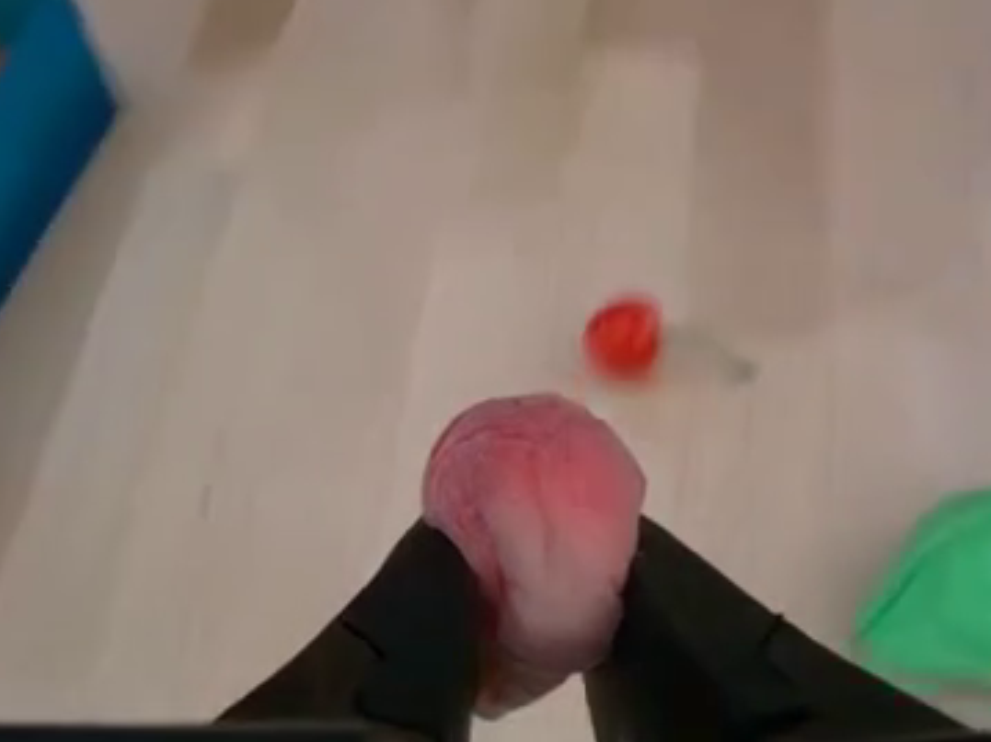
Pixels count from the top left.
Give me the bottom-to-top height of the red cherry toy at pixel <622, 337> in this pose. About 21 millimetres
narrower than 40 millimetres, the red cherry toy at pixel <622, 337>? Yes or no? Yes
